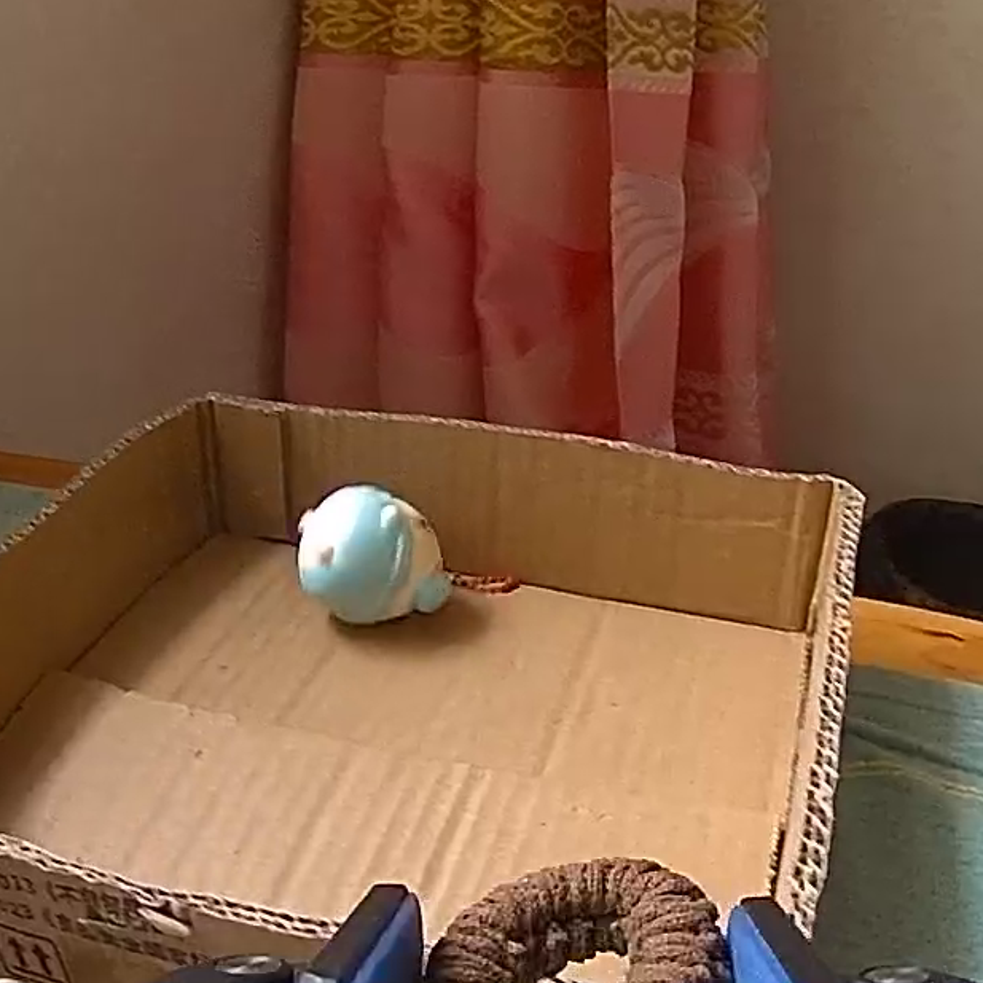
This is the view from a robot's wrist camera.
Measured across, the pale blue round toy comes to fifty millimetres.
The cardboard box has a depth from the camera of three hundred forty-one millimetres.
